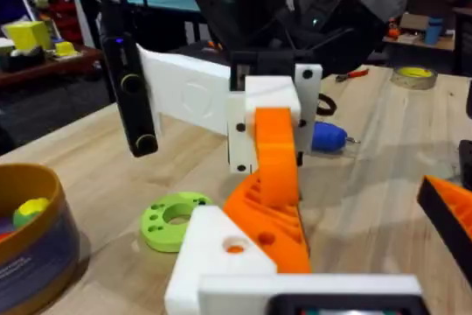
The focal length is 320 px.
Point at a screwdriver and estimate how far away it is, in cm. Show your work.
Pixel: (330, 138)
Edge pixels: (334, 152), (338, 127)
Apparent span = √((338 − 334)² + (152 − 127)²) = 25 px
Real span ≈ 4.1 cm
Depth = focal length × real span ÷ apparent span = 320 × 4.1 ÷ 25 = 52.5 cm
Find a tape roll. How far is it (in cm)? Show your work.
Pixel: (415, 78)
Edge pixels: (392, 74), (435, 80)
Apparent span = √((435 − 392)² + (80 − 74)²) = 43 px
Real span ≈ 10.1 cm
Depth = focal length × real span ÷ apparent span = 320 × 10.1 ÷ 43 = 75.2 cm
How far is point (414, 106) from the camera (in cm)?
68.7
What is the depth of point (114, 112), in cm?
67.1
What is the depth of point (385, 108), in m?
0.680
